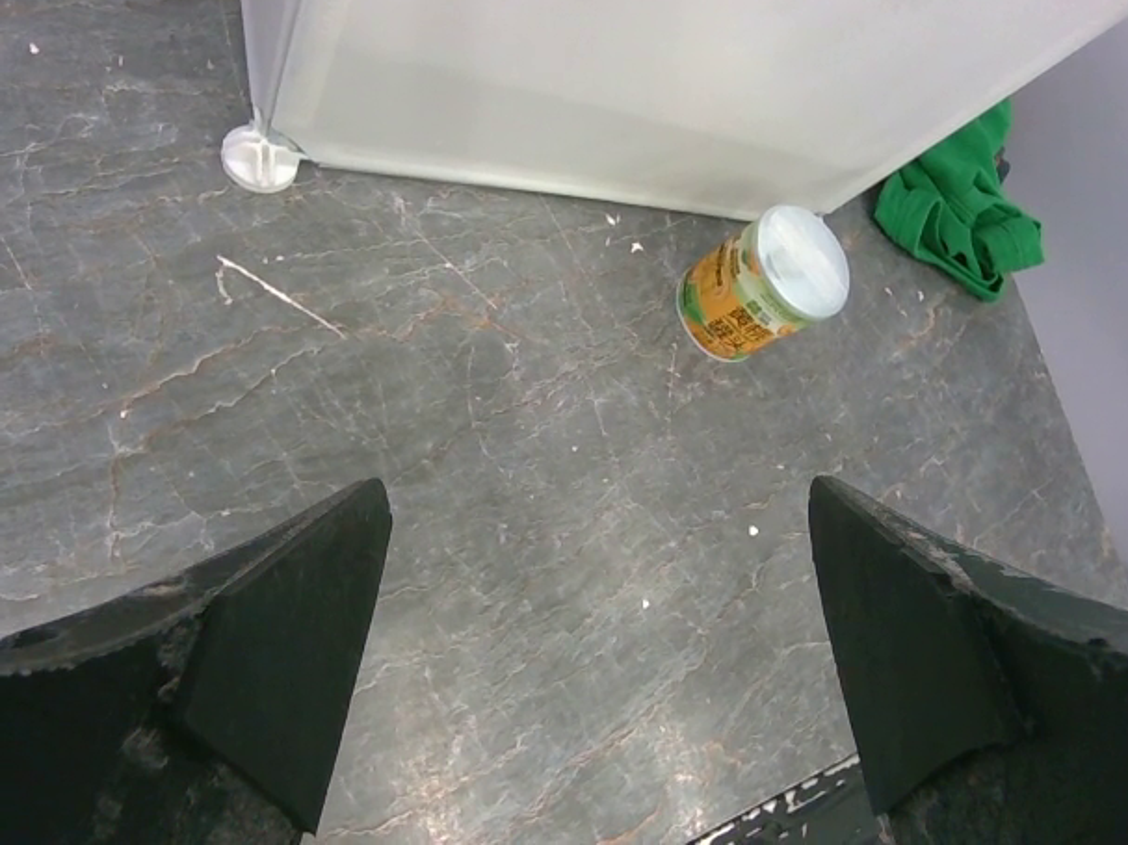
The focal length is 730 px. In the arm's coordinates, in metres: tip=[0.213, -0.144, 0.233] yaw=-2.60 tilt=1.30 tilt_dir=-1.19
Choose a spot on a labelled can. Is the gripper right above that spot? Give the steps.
Labelled can: at (777, 277)
Spot straight below the gripper: (344, 599)
Gap right in the image ~ 0.205 m
Gap up in the image ~ 0.186 m
Image right, in the arm's axes = (cos(yaw), sin(yaw)) = (cos(-2.60), sin(-2.60)) = (-0.857, -0.516)
Image up, in the arm's axes = (-sin(yaw), cos(yaw)) = (0.516, -0.857)
Move = gap right * image right + gap up * image up = 0.205 * (-0.857, -0.516) + 0.186 * (0.516, -0.857) = (-0.080, -0.265) m
Target = tip + move = (0.213, -0.144) + (-0.080, -0.265) = (0.133, -0.409) m
Distance to move = sqrt((-0.080)**2 + (-0.265)**2) = 0.277 m
Lined up (within 0.02 m)? 0.277 >= 0.02, so no
